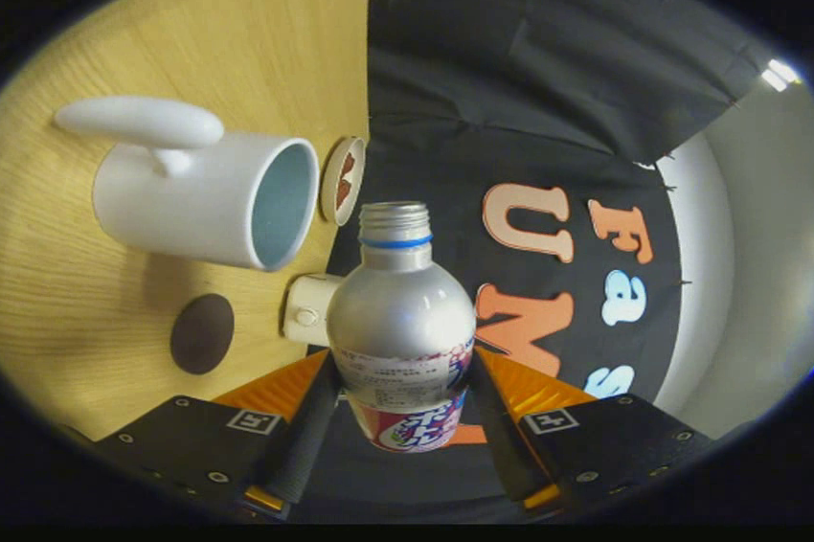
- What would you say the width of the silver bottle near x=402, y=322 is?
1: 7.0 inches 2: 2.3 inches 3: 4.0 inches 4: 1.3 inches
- 2: 2.3 inches
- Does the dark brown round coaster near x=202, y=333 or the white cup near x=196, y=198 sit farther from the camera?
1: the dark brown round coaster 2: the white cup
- 1: the dark brown round coaster
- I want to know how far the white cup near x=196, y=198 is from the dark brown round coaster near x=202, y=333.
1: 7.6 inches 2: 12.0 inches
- 1: 7.6 inches
